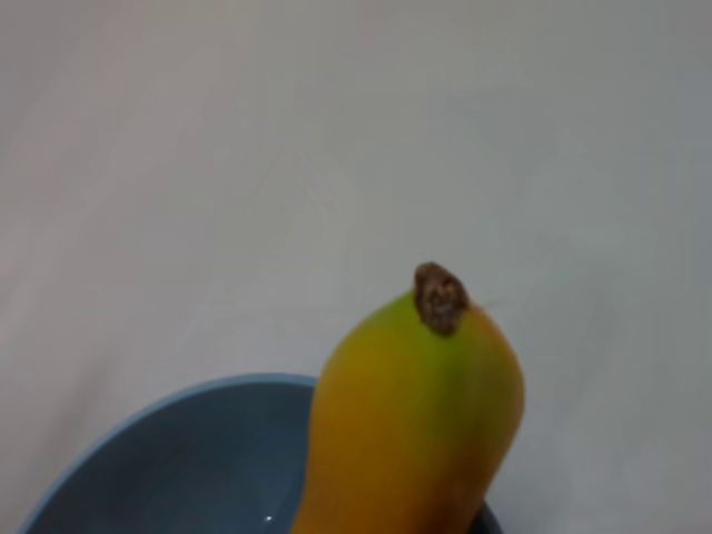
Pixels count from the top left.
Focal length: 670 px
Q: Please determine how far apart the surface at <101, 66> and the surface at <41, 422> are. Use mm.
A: approx. 220 millimeters
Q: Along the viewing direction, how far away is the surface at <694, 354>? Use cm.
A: approx. 23.3 centimeters
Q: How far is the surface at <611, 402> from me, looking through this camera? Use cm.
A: approx. 23.2 centimeters
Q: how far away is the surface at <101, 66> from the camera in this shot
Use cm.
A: approx. 40.1 centimeters
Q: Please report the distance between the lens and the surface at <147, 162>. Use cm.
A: approx. 34.8 centimeters
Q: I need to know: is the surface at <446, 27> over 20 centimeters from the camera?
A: yes
